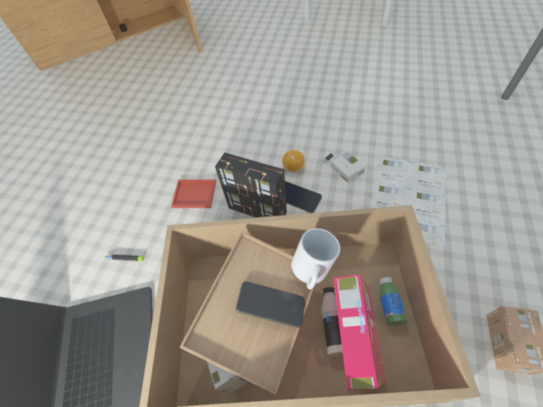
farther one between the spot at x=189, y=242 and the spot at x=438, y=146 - The spot at x=438, y=146
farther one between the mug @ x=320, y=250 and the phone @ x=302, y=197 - The phone
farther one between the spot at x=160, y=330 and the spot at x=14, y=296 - The spot at x=14, y=296
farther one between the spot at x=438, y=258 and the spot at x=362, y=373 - The spot at x=438, y=258
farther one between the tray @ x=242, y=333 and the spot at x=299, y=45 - The spot at x=299, y=45
